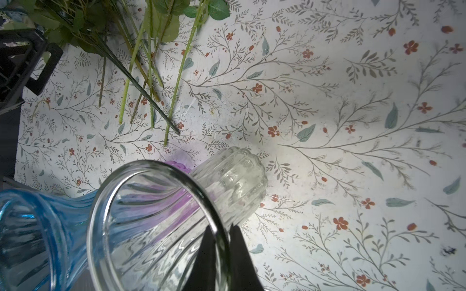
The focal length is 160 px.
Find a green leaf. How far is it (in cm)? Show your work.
Location: (219, 12)
Edge pixels: (208, 10), (228, 10)
Apparent size = 228 - 208 = 20 px
True size ~ 3.8 cm
Distance from the camera = focal length * true size / apparent size = 160 * 3.8 / 20 = 30.4 cm
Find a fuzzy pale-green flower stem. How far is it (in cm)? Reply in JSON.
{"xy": [170, 115], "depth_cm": 33.2}
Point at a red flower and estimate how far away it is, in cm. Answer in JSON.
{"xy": [411, 45], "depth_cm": 22.2}
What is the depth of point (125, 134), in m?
0.372
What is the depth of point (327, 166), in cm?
25.2
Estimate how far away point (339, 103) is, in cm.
24.8
